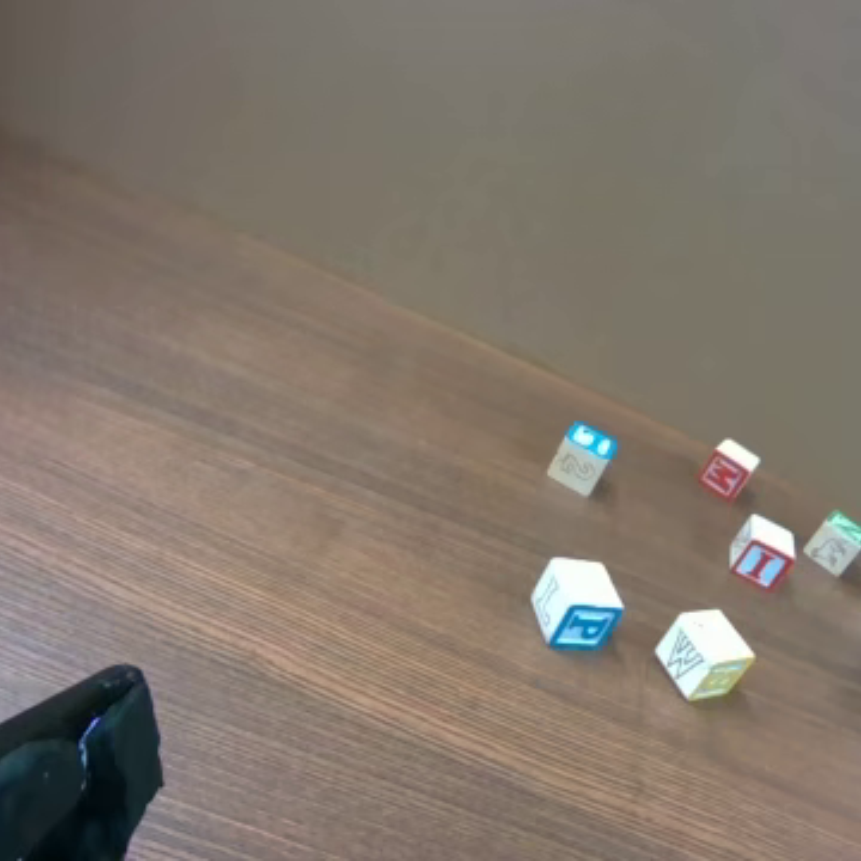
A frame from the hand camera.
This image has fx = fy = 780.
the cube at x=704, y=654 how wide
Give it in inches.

1.5

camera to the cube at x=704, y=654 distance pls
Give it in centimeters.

36.5

